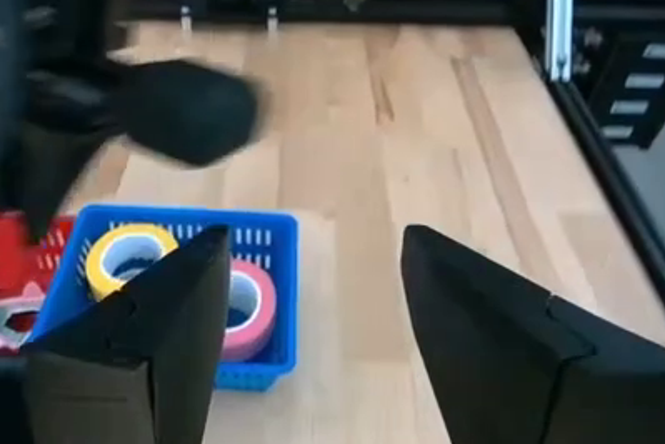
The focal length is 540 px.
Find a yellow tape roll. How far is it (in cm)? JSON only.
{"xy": [132, 246], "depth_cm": 37.0}
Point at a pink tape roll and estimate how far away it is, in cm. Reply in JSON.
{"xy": [247, 338], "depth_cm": 31.8}
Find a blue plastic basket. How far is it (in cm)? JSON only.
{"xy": [262, 231], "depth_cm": 38.4}
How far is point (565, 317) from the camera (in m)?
0.067
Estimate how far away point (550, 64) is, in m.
0.596
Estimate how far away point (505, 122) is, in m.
0.541
